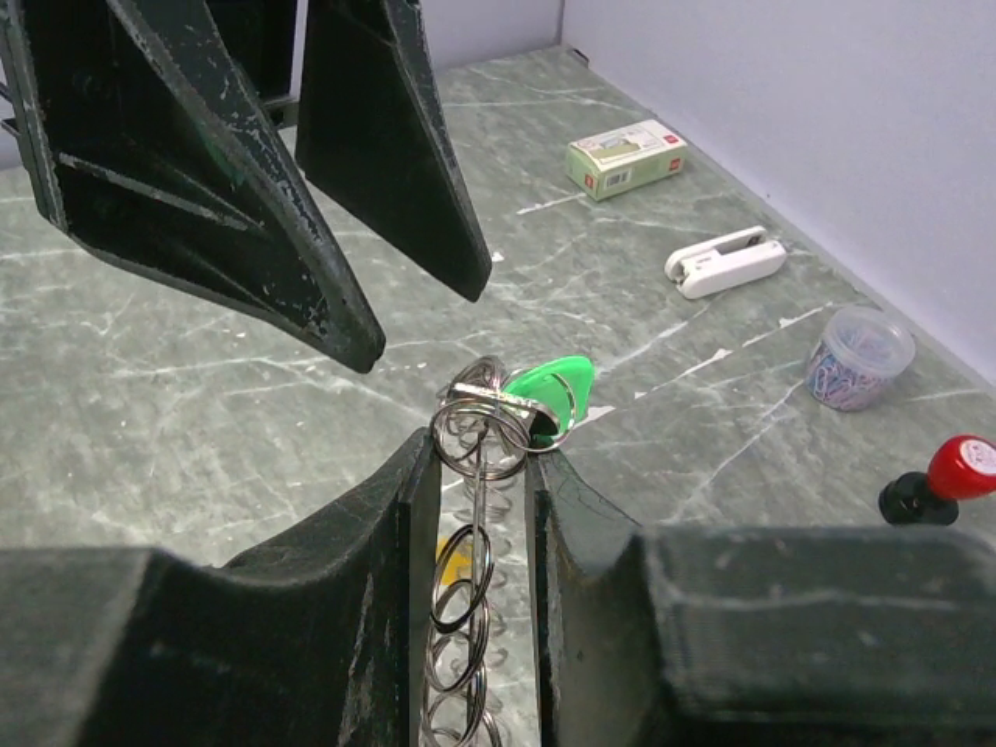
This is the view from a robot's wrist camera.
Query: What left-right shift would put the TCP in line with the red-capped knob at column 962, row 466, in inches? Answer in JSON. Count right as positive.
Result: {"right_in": 10.4}
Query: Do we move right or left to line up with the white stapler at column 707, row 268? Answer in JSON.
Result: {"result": "right"}
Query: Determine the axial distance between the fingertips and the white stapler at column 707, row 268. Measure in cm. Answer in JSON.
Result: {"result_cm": 30.6}
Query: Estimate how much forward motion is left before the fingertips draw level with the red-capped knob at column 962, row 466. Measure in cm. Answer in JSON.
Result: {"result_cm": 9.8}
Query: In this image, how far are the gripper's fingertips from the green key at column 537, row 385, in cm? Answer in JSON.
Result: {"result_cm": 2.6}
